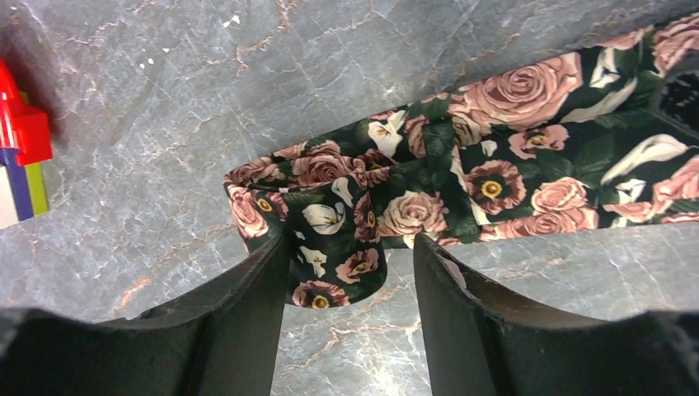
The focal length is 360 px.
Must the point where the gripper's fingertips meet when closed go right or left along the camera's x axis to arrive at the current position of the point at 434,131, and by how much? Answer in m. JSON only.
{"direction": "right", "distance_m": 0.033}

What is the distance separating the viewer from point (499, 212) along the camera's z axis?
5.51 inches

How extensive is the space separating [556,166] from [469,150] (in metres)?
0.031

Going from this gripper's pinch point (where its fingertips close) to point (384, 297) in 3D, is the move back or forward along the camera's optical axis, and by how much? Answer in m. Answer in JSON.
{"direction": "forward", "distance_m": 0.043}

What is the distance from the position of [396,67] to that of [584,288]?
123 mm

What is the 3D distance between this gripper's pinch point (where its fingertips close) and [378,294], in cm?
5.7

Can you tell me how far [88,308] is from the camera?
31.8 centimetres

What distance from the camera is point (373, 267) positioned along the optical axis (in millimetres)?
142

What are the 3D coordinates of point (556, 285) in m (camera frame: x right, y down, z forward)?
(0.089, 0.038, 0.156)

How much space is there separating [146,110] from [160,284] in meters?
0.132

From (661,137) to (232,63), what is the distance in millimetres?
173

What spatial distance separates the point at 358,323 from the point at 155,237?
152 mm

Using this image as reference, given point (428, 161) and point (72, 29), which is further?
point (72, 29)

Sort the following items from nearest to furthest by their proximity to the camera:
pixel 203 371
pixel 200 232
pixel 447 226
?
1. pixel 203 371
2. pixel 447 226
3. pixel 200 232

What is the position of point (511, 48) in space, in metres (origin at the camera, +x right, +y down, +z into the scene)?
(0.057, -0.055, 0.128)

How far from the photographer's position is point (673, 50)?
109 millimetres

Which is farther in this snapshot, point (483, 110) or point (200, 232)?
point (200, 232)

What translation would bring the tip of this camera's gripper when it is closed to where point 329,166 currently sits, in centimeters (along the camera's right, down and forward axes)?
(-1.0, -3.3, 1.0)

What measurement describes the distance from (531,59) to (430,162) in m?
0.051

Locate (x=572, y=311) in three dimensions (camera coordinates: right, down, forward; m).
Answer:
(0.097, 0.050, 0.158)

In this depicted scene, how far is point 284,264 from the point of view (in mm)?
134

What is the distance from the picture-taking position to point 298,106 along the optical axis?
6.58 inches

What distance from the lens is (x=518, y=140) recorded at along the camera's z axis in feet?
0.424

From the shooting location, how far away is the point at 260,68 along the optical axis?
16.7 centimetres

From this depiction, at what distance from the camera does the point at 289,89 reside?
16.6cm

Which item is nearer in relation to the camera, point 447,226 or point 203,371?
point 203,371

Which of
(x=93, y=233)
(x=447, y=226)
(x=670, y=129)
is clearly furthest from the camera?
(x=93, y=233)
